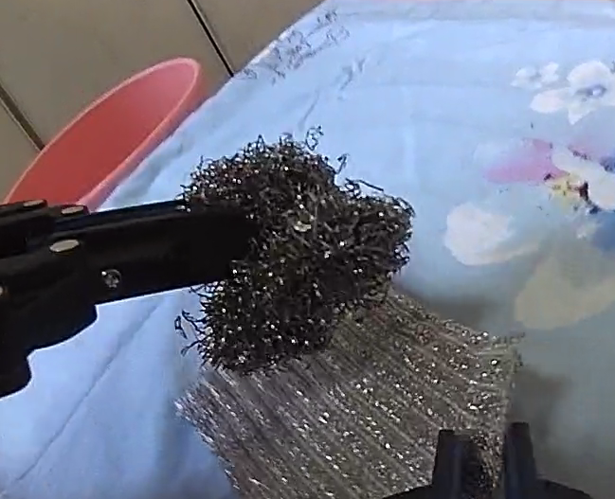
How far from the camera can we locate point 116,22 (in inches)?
32.06

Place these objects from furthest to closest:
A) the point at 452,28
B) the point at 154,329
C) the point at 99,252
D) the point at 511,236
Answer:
the point at 452,28
the point at 154,329
the point at 511,236
the point at 99,252

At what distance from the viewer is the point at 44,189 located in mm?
531

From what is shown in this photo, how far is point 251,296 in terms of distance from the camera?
146 mm

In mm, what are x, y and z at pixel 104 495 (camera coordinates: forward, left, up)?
(207, 85, -92)

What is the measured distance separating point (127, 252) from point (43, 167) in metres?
0.464

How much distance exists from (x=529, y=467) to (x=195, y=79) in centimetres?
40.2

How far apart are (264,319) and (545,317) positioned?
0.086 m

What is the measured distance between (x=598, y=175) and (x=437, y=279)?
0.073 metres

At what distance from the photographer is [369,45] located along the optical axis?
0.352m

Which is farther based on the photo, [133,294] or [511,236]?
[511,236]

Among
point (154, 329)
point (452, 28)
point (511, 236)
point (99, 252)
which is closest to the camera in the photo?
point (99, 252)

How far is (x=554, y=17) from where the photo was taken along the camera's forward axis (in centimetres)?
28.2

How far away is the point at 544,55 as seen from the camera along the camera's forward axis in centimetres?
26.3

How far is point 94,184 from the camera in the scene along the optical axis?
0.574m

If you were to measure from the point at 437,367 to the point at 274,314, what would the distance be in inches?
1.79

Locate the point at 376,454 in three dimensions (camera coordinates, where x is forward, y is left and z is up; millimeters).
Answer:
(144, -16, -53)

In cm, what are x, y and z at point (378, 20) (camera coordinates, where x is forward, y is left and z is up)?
(36.9, -4.0, 15.3)

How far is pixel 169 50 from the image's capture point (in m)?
0.845

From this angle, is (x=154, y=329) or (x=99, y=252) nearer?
(x=99, y=252)

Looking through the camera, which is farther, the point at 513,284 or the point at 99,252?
the point at 513,284

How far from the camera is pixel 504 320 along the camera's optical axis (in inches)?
6.82

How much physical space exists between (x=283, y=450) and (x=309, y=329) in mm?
43
